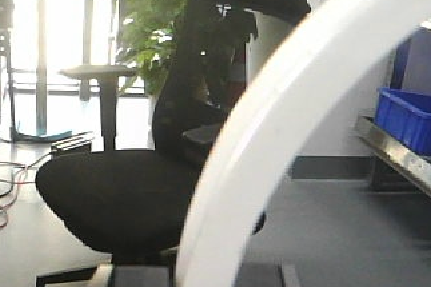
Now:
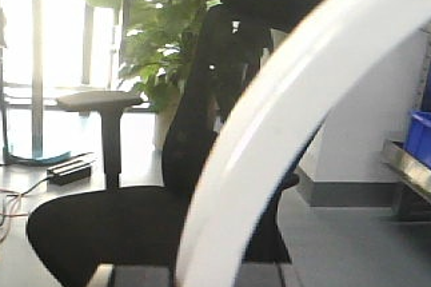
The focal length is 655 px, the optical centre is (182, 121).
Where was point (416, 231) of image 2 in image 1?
[387, 199]
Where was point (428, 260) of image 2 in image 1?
[396, 223]
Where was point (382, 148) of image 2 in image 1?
[355, 124]
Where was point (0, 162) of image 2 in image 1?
[8, 139]
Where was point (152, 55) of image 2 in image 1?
[147, 40]
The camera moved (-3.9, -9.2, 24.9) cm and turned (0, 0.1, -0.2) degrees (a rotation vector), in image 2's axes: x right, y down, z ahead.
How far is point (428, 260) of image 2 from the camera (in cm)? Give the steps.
Match in image 1: (396, 223)
Lens distortion: small
With the camera's turn undone = (396, 223) rotated by (0, -0.1, 0.2) degrees = (394, 224)
Parallax in y = 224 - 260 = -36 px
Pixels from centre = 224 - 121 = 103 px
Depth = (focal length * move down - pixels from centre * move ahead) / parallax = (655 * (-9.2) - 103 * 24.9) / (-36) = (-6026 - 2564.7) / (-36) = -8590.7 / (-36) = 238.6 cm
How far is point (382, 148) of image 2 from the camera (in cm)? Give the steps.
Match in image 1: (355, 124)
Lens distortion: small
With the camera's turn undone = (355, 124) rotated by (0, -0.1, 0.2) degrees = (354, 125)
Parallax in x = 354 - 382 = -28 px
Pixels from centre = 354 - 182 = 172 px
Depth = (focal length * move right - pixels from centre * move ahead) / parallax = (655 * (-3.9) - 172 * 24.9) / (-28) = (-2554.5 - 4282.8) / (-28) = -6837.3 / (-28) = 244.2 cm
